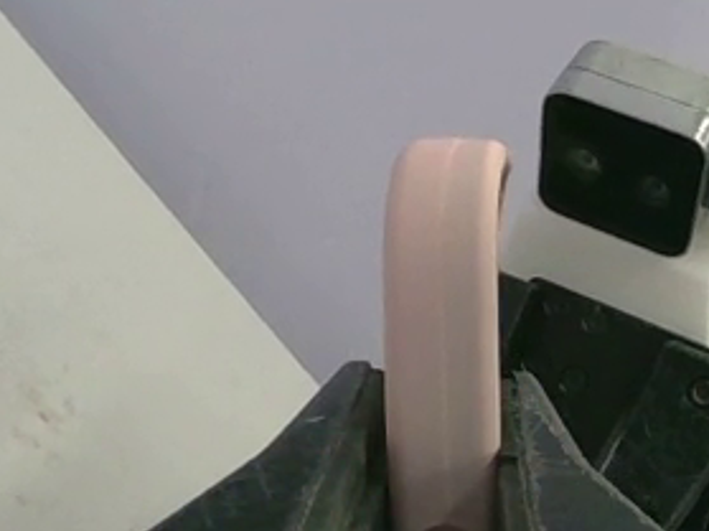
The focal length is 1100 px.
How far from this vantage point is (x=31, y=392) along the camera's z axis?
1.696ft

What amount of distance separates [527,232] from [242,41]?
535 mm

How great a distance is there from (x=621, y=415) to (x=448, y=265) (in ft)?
0.500

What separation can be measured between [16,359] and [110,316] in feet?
0.300

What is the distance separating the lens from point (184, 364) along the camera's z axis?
2.099 ft

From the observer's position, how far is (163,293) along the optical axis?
67.5 cm

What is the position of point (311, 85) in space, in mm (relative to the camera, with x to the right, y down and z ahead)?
(-28, -126, 775)

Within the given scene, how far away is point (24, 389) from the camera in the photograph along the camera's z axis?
0.514 metres

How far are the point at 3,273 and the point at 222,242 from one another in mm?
261

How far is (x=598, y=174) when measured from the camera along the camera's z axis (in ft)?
0.837

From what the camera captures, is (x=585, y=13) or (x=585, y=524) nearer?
(x=585, y=524)

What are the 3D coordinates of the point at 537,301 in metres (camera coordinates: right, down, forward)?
(0.044, 0.008, 0.256)

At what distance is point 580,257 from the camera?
0.876 ft

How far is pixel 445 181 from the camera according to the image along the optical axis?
10.9 cm

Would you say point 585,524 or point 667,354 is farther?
point 667,354

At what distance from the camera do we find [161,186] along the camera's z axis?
0.807m

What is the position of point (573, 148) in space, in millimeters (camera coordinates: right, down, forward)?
(52, -28, 255)

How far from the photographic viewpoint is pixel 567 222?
26.8 cm

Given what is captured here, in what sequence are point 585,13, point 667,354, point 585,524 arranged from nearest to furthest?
1. point 585,524
2. point 667,354
3. point 585,13

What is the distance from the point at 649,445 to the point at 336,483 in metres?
0.151

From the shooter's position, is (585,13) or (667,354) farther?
(585,13)

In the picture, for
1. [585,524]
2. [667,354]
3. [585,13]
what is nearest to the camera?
[585,524]

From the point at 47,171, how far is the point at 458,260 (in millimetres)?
587
